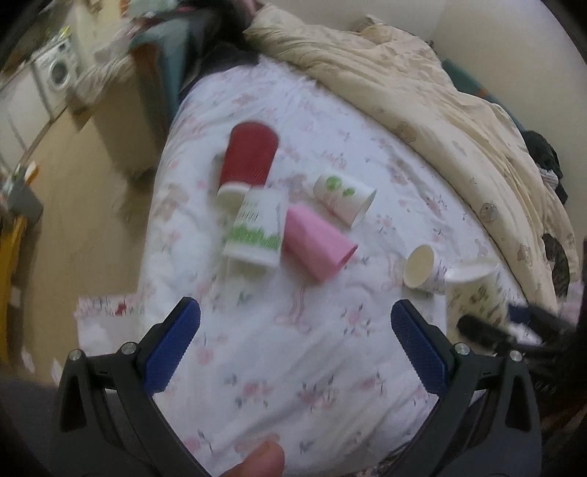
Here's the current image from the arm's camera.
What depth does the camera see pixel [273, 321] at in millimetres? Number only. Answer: 256
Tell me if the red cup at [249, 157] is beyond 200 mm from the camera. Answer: yes
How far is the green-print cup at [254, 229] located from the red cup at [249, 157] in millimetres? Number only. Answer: 124
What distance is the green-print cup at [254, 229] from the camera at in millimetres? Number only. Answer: 236
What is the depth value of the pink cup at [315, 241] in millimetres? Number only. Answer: 263
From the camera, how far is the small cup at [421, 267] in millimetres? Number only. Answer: 293
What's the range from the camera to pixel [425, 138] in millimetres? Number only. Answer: 445
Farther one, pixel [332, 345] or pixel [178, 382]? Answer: pixel [332, 345]
